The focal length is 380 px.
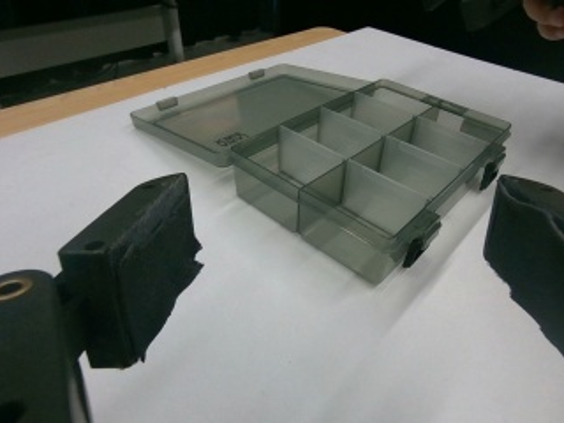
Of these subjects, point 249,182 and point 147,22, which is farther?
point 147,22

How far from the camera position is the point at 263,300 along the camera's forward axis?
0.718 ft

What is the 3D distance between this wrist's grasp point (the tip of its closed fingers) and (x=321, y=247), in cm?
13.6

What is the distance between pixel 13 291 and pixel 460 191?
0.861 feet

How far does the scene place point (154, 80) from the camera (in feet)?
1.607

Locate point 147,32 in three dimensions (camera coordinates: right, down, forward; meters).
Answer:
(-0.573, -0.767, 1.686)

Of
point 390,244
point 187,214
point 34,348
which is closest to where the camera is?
point 34,348

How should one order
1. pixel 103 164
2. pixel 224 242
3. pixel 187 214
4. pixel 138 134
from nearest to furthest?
pixel 187 214 < pixel 224 242 < pixel 103 164 < pixel 138 134

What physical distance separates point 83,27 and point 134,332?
1764mm

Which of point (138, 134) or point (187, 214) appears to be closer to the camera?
point (187, 214)

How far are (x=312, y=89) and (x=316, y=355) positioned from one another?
33.3 cm

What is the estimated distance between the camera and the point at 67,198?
28.6cm

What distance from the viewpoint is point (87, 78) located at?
1875mm

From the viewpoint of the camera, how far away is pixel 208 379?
7.24 inches

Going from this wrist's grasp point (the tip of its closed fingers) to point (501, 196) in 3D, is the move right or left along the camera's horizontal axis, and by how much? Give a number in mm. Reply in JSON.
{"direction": "right", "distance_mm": 36}

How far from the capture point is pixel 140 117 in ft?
1.222

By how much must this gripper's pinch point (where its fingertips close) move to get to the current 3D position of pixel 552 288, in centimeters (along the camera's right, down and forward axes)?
(3.9, 1.5, -3.3)

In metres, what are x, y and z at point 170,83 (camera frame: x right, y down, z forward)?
(-0.136, -0.157, 0.481)

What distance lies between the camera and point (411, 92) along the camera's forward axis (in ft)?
1.149

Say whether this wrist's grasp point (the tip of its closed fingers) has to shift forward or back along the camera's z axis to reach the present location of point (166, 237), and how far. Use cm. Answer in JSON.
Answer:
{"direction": "back", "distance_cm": 2.1}

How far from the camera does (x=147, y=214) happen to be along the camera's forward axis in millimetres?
83

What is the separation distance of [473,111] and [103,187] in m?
0.312

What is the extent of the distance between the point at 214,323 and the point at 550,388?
6.84 inches

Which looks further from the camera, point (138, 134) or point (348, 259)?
point (138, 134)

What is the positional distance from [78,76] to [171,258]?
2.098 metres

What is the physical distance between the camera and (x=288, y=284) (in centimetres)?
22.8

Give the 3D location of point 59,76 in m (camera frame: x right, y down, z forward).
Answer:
(-1.007, -0.613, 1.818)
